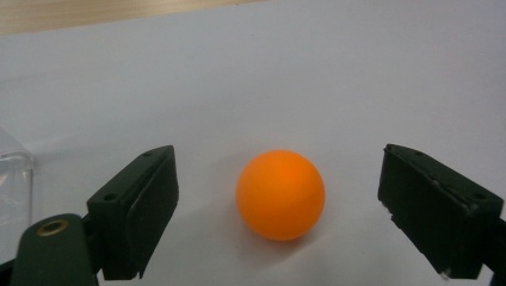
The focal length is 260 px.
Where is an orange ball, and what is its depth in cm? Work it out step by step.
Location: (281, 194)
Edge pixels: (280, 150), (280, 241)
Size in pixels = 241 - 150 = 91 px
Real size ≈ 3.8 cm
Distance = focal length * real size / size in pixels = 260 * 3.8 / 91 = 10.9 cm
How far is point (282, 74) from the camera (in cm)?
19.1
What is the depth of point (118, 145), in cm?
14.3
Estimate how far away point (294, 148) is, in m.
0.15
